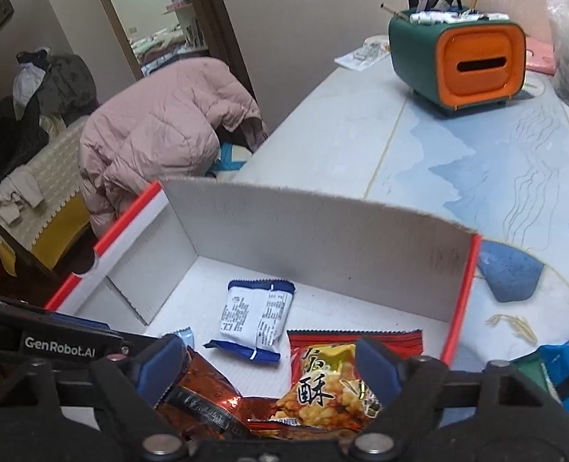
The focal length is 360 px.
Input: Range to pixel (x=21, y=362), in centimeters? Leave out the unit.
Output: 10.2
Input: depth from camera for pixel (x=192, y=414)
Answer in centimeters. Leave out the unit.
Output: 20.1
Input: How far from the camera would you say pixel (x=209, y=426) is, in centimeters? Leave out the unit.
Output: 19.2
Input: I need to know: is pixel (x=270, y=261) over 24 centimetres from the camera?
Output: Yes.
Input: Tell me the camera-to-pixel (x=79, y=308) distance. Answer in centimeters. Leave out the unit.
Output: 26.3
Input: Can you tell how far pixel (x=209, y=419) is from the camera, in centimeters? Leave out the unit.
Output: 19.6
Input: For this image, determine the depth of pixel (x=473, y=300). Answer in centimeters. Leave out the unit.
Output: 27.9
